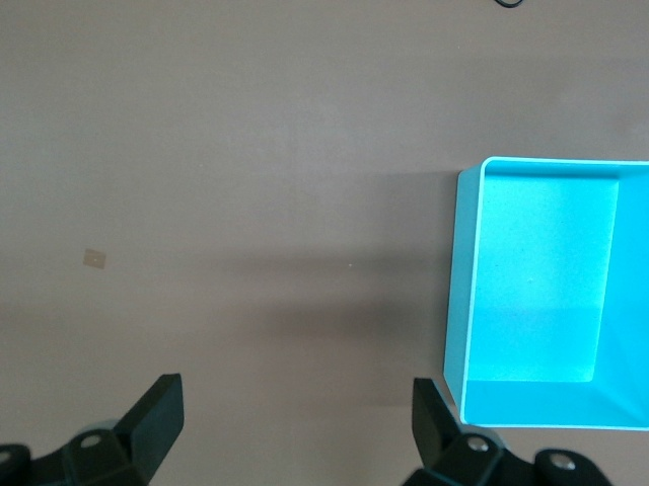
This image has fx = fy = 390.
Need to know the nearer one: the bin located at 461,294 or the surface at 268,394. bin located at 461,294
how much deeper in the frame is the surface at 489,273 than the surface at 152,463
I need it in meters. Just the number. 0.419
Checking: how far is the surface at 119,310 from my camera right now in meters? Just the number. 0.548
